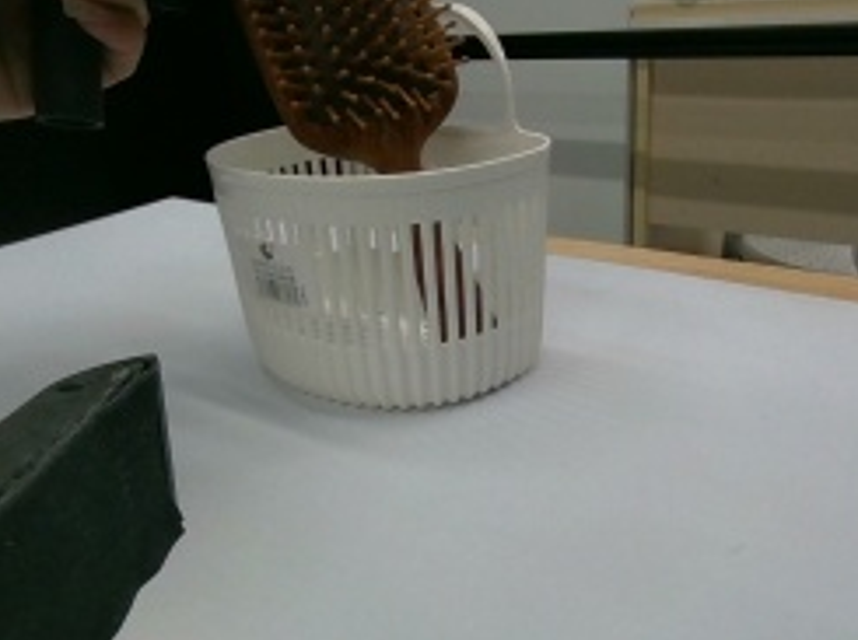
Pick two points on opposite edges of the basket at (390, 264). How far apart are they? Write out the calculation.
Actual span ≈ 14.4 cm
Opposite edges: (248, 314), (546, 160)
Span in pixels = √((546 − 248)² + (314 − 160)²) = 335 px
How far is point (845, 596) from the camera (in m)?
0.211
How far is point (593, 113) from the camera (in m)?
1.508
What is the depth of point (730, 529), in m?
0.239
